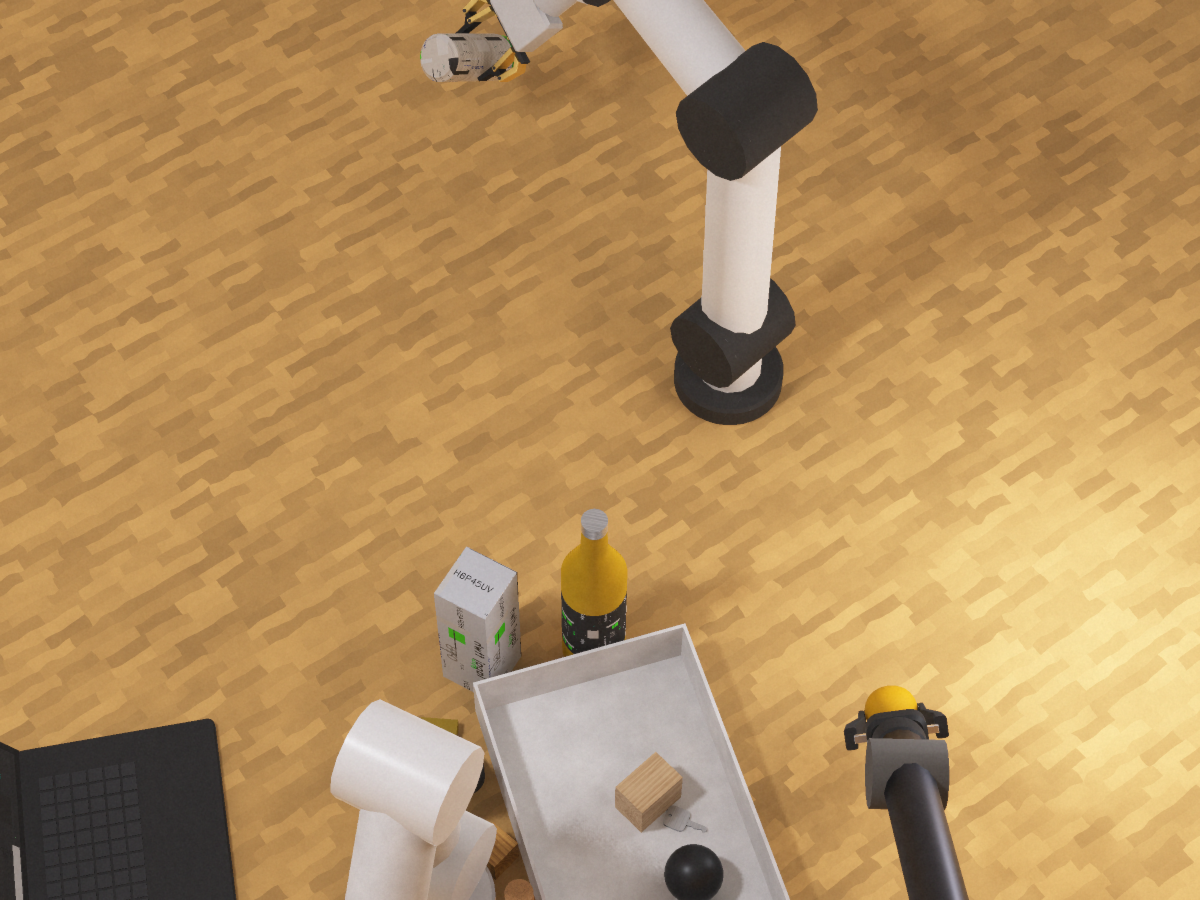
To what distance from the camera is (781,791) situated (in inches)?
106.55

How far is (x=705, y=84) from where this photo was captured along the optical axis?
254.6 centimetres

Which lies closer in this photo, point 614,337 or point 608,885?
point 608,885

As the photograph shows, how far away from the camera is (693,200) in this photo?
3.171m

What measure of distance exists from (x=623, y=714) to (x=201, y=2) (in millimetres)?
1285

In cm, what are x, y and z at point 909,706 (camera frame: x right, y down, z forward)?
(35.2, 29.2, 264.3)

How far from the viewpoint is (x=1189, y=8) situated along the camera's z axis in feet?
11.038

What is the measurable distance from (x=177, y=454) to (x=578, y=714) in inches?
24.68

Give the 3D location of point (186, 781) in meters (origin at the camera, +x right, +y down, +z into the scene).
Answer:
(-0.479, 0.384, 2.696)

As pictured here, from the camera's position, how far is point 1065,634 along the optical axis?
281.8 centimetres

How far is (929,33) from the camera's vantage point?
3.336m

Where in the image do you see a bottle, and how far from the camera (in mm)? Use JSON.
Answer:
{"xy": [593, 589], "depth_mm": 2619}

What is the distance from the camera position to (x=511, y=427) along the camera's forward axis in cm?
297.3

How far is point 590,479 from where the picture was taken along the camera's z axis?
9.620 feet

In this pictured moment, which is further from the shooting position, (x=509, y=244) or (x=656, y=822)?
(x=509, y=244)

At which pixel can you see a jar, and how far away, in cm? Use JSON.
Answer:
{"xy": [461, 56], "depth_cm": 291.7}

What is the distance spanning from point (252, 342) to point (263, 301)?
0.067m

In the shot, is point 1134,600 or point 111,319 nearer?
point 1134,600

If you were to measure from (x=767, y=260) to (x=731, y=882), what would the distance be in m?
0.728
